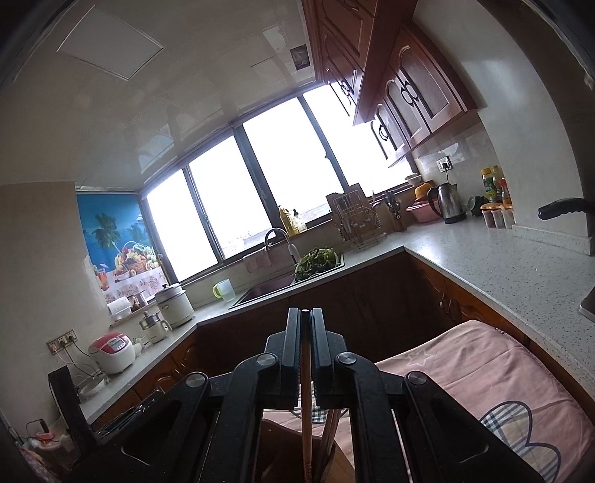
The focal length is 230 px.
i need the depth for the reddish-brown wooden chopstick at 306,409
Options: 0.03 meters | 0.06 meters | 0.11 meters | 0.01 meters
0.11 meters
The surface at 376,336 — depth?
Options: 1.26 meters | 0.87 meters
1.26 meters
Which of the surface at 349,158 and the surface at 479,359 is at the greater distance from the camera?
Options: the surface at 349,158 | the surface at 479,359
the surface at 349,158
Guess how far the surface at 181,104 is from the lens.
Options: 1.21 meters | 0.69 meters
1.21 meters
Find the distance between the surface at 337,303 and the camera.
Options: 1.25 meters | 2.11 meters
1.25 meters
